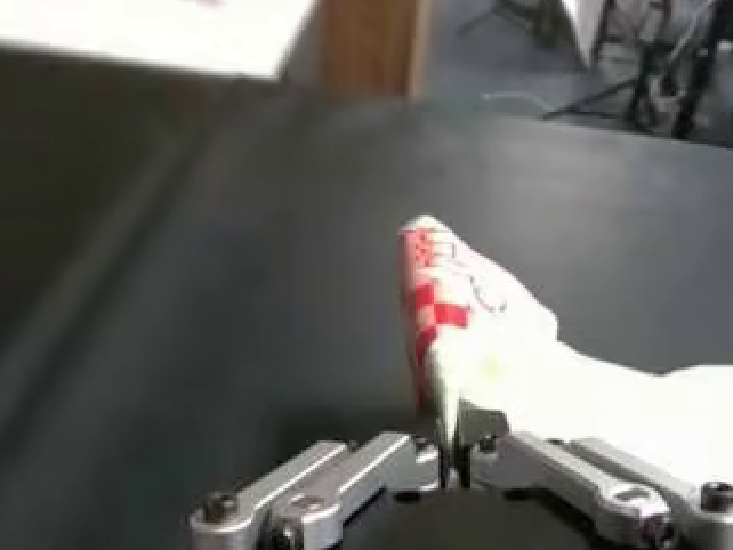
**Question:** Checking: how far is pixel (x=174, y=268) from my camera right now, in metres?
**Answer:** Looks like 0.380m.

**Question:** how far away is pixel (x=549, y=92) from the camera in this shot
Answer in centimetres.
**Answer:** 282.5cm from the camera.

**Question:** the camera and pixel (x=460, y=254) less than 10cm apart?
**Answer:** no

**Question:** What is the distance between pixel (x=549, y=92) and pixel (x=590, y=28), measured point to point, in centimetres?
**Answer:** They're about 52.1cm apart.

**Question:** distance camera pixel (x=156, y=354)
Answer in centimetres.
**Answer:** 32.9cm or so.

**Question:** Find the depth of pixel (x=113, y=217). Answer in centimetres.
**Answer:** Its depth is about 40.9cm.

